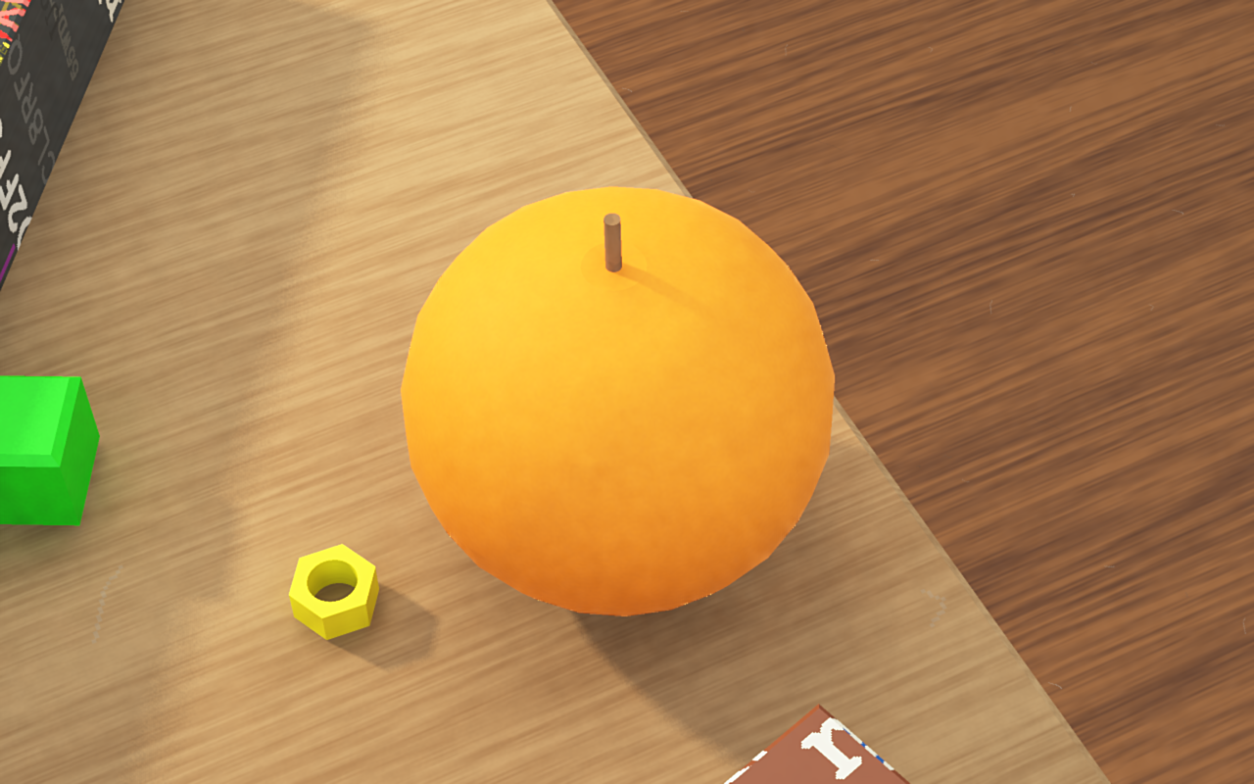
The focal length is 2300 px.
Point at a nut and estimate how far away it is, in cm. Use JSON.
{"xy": [328, 573], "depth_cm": 38.3}
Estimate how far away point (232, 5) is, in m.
0.48
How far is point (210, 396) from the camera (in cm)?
41.1
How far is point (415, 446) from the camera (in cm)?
35.6
